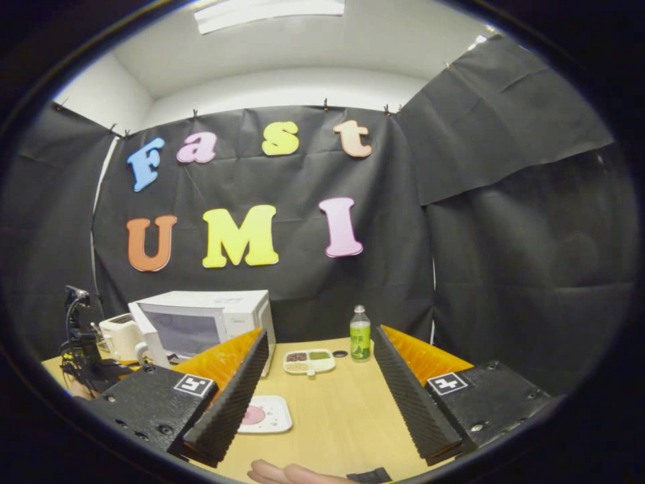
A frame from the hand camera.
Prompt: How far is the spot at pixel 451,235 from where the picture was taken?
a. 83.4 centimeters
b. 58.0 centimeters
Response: a

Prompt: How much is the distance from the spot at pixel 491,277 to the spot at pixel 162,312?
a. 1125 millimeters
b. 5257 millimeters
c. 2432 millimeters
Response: a

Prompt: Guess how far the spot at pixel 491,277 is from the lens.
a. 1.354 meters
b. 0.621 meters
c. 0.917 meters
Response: b

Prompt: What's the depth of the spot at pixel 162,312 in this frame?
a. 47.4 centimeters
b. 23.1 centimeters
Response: a

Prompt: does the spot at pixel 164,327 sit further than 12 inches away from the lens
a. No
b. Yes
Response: b

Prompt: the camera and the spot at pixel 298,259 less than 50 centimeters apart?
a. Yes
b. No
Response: b

